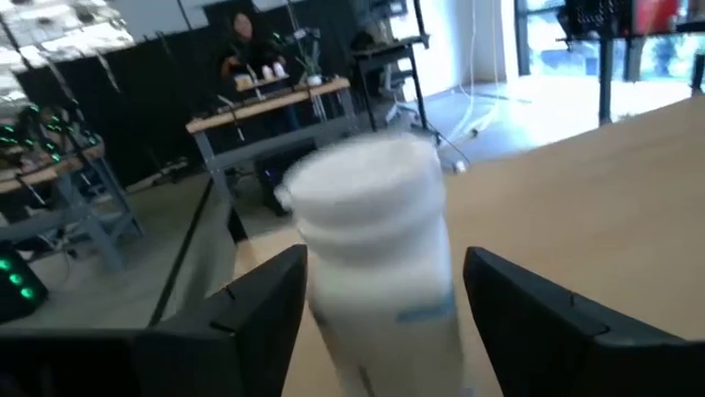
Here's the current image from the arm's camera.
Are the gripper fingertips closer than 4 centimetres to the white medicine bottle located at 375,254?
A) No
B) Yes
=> B) Yes
